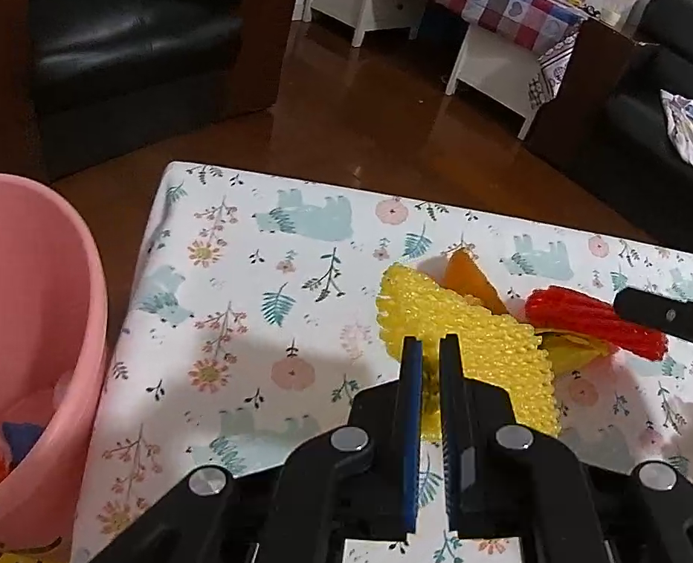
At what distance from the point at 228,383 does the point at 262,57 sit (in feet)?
3.675

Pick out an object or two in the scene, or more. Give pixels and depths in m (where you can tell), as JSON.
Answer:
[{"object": "yellow foam net", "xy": [494, 355]}, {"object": "counter", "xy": [256, 281], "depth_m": 0.271}]

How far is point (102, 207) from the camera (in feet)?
3.073

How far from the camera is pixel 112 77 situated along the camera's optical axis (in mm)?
836

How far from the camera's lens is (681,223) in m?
1.120

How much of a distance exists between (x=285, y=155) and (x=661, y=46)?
146.0 centimetres

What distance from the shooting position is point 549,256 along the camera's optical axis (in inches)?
13.06

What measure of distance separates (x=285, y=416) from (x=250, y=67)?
1.129 metres

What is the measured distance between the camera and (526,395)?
13.7 cm

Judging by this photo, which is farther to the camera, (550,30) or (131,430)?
(550,30)

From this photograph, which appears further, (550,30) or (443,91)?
(443,91)

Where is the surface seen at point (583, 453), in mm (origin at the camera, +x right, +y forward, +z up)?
(132, 228, -104)

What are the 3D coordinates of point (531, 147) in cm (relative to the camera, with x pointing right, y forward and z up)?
(64.5, 147.7, 47.1)

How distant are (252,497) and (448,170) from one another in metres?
1.327

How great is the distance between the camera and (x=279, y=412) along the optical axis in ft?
0.731

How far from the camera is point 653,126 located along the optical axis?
3.571 ft

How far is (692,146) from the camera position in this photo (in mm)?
1020

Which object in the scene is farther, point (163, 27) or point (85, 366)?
point (163, 27)
